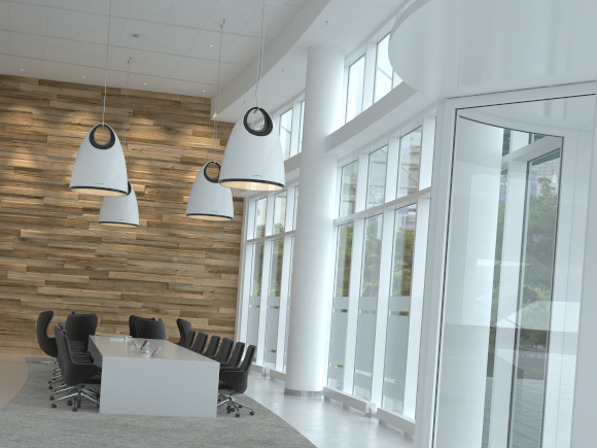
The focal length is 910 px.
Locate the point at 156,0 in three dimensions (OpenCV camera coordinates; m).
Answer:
(-2.46, -3.85, 16.33)

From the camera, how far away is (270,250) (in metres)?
21.6

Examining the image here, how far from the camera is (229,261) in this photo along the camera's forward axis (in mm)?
23211

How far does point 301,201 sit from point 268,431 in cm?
622

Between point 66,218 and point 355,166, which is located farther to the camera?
point 66,218

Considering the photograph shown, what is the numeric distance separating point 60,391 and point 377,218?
5691mm

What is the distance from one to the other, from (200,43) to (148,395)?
9.29 meters

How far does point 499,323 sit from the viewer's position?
6.49 metres

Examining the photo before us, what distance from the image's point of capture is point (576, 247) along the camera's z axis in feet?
20.4

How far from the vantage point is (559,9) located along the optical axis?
495 cm

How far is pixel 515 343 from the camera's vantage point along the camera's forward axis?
640 cm

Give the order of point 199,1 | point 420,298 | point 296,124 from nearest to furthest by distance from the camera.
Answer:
point 420,298 < point 199,1 < point 296,124

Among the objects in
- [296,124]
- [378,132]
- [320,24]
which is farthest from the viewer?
[296,124]

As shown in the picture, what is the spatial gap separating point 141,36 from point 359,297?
23.4 ft

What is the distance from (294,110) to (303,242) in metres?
5.07

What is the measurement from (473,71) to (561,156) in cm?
85

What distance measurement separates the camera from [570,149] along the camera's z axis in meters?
6.33

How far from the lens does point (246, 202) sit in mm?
23176

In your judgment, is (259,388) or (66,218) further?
(66,218)

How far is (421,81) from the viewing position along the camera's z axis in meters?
6.56

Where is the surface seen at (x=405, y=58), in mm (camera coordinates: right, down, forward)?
(681, -1052, 6012)

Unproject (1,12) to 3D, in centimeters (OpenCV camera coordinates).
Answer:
(-559, -394, 1759)

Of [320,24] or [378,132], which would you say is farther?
[320,24]
